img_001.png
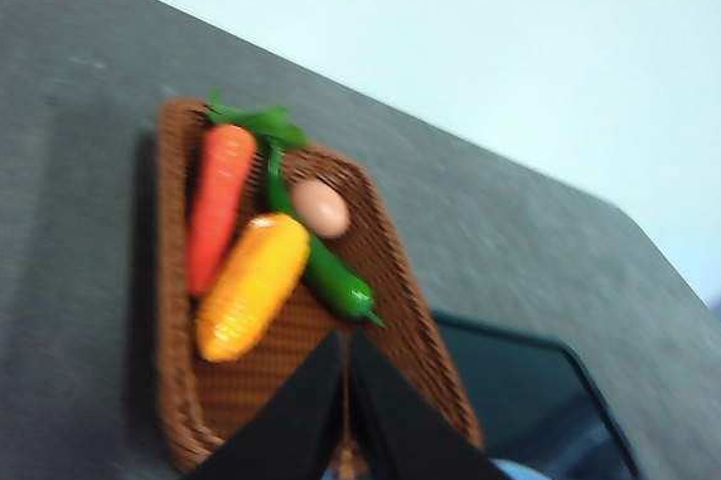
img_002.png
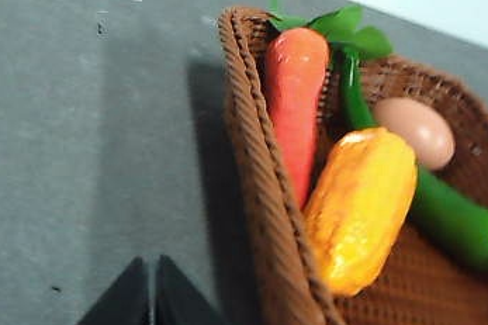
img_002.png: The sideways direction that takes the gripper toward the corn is right.
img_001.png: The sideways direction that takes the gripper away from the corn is right.
